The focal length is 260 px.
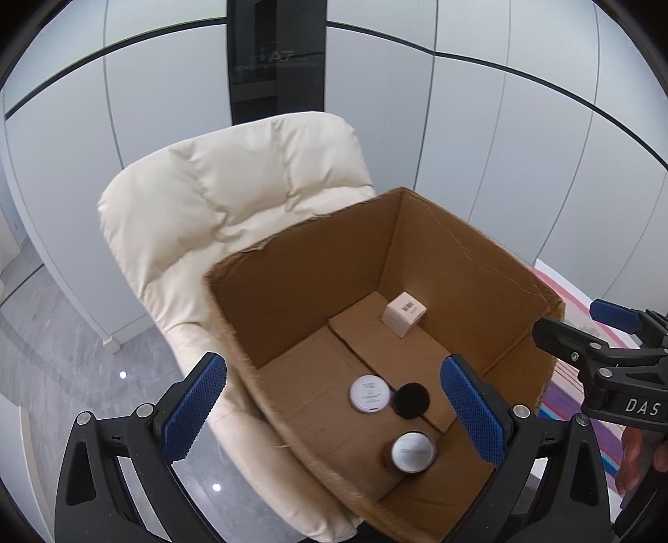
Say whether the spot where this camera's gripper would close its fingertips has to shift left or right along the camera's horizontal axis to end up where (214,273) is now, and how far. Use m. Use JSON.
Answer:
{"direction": "left", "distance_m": 0.102}

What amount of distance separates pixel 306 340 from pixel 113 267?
0.769 meters

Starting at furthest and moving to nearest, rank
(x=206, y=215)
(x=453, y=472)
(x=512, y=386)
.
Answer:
(x=206, y=215) → (x=512, y=386) → (x=453, y=472)

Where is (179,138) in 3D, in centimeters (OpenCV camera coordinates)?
(-46.0, -43.2, 58.2)

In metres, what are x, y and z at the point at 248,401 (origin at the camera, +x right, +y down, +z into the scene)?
(-0.096, 0.136, 0.259)

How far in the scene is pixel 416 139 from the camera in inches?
49.91

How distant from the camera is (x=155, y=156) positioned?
28.4 centimetres

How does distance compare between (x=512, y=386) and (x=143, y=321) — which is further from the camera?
(x=143, y=321)

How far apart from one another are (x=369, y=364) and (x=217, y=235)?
1.047 ft

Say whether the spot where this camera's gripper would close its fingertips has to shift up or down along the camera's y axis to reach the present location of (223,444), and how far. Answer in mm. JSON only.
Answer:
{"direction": "down", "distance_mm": 127}

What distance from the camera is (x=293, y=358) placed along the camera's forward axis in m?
0.379

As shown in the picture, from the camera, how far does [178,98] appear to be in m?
0.495

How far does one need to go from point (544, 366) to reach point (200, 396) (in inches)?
10.64

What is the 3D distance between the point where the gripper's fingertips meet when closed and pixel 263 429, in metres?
0.167

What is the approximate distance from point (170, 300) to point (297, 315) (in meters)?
0.181

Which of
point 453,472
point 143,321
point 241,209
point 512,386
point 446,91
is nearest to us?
point 453,472

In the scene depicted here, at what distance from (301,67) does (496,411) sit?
3.305ft

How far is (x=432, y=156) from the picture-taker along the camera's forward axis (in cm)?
131.5

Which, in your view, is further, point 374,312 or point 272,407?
point 374,312

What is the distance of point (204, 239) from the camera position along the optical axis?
0.363 m

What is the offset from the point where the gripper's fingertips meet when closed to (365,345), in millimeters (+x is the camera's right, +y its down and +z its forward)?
(53, 65, 266)

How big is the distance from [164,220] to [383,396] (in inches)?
15.43

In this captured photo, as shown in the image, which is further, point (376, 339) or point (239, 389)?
point (376, 339)

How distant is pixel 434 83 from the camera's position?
40.27 inches

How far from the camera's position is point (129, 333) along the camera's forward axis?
809 millimetres

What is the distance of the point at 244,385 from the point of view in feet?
0.924

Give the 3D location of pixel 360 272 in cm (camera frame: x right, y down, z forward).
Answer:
(4.4, -1.4, 39.8)
